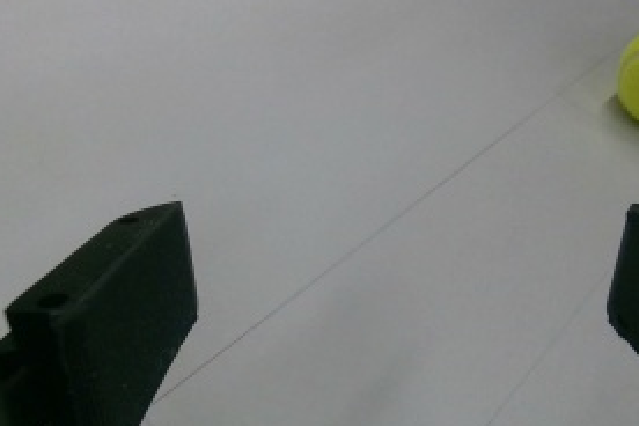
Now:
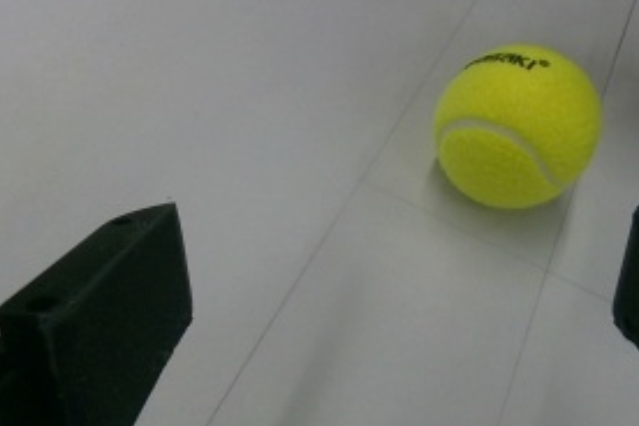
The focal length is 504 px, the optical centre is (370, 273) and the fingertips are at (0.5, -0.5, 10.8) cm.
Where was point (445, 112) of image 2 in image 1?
[635, 46]
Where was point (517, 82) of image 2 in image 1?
out of view
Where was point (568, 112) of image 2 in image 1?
out of view
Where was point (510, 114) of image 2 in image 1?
out of view
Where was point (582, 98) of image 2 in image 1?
out of view
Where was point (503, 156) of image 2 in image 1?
out of view
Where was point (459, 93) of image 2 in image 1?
out of view
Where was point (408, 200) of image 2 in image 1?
[589, 112]
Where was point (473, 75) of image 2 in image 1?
out of view
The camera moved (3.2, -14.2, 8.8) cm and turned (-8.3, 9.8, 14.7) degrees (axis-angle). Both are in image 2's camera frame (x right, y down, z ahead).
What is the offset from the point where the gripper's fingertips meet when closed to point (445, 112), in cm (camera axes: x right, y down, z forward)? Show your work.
In image 1: (635, 46)
Lens distortion: small
Without the rotation = (635, 46) rotated by (8.3, -9.8, -14.7) degrees = (477, -82)
Parallax in y = -82 − 112 = -194 px
Pixels from centre = -82 − 273 = -355 px
Depth = (focal length × move down − pixels from centre × move ahead) ÷ parallax = (504 × (-14.2) − (-355) × 8.8) ÷ (-194) = (-7156.8 − (-3124)) ÷ (-194) = -4032.8 ÷ (-194) = 20.8 cm
Right of the camera = (x − centre x) × depth ÷ focal length = (445 − 370) × 20.8 ÷ 504 = 3.1 cm
Down from the camera = (y − centre y) × depth ÷ focal length = (112 − 273) × 20.8 ÷ 504 = -6.6 cm
From the fingertips = (right, down, depth) − fingertips = (3.1, -6.6, 20.8) − (0.5, -0.5, 10.8) = (2.6, -6.1, 10.0) cm
Would closing now pinch that exact spot? no
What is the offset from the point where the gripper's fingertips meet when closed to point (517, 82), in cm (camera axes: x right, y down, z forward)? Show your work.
In image 1: out of view, so can't triangulate
Depth by eye ≈ 18.5 cm
Right of the camera = (x − centre x) × depth ÷ focal length = (517 − 370) × 18.5 ÷ 504 = 5.4 cm
Down from the camera = (y − centre y) × depth ÷ focal length = (82 − 273) × 18.5 ÷ 504 = -7.0 cm
From the fingertips = (right, down, depth) − fingertips = (5.4, -7.0, 18.5) − (0.5, -0.5, 10.8) = (4.9, -6.5, 7.7) cm
Would closing now pinch that exact spot? no
